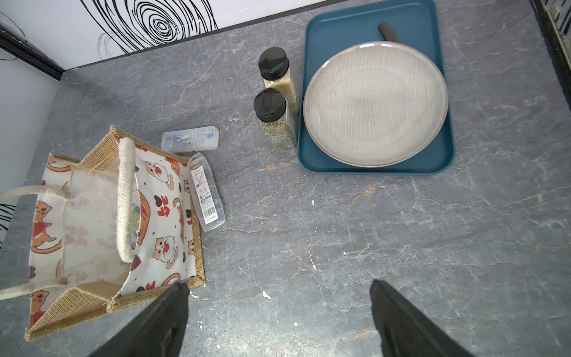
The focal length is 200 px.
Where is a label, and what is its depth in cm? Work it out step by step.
Position in the image: (197, 170)
Edges: (195, 165), (212, 221)
Apparent span = sqrt((212 - 195)^2 + (221 - 165)^2) = 59 px
Real span ≈ 11.3 cm
Depth = focal length * real span / apparent span = 200 * 11.3 / 59 = 38.3 cm
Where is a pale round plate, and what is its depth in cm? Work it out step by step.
Position in the image: (375, 101)
Edges: (364, 43), (386, 165)
Apparent span = sqrt((386 - 364)^2 + (165 - 43)^2) = 124 px
Real span ≈ 20.0 cm
Depth = focal length * real span / apparent span = 200 * 20.0 / 124 = 32.3 cm
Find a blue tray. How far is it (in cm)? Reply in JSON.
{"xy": [340, 29], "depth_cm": 38.1}
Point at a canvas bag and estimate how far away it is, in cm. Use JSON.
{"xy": [94, 198], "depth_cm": 33.0}
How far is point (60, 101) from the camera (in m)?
0.579
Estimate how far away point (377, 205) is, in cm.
29.6
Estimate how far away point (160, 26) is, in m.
0.517
